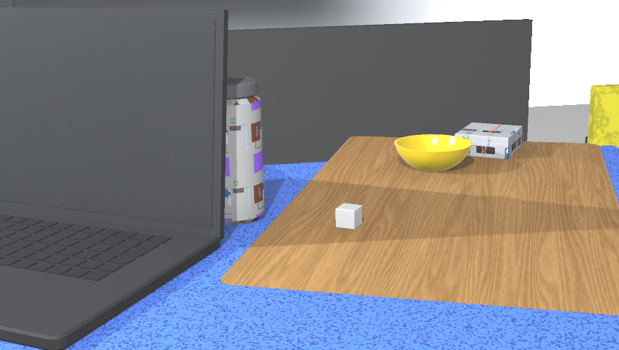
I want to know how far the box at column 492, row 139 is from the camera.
That's 1086 mm.
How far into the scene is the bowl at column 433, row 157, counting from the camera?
Roughly 1008 mm.
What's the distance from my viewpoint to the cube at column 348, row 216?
Roughly 830 mm.
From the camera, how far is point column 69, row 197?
852 mm.
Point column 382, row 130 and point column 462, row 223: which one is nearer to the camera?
point column 462, row 223
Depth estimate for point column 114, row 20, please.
It's roughly 805 mm from the lens.
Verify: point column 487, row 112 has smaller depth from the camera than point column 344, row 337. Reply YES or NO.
NO
